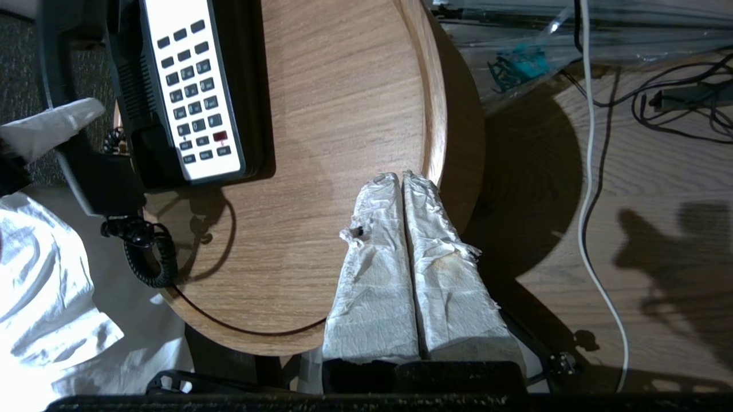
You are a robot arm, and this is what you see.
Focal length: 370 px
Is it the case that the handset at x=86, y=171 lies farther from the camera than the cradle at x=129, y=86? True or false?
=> false
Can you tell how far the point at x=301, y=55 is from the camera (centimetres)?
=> roughly 32.0cm
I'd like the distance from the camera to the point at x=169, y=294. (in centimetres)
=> roughly 41.5cm
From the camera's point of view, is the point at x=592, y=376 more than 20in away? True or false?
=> true
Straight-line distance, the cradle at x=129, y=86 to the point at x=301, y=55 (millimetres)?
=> roughly 177mm
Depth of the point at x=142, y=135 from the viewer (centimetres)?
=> roughly 36.1cm
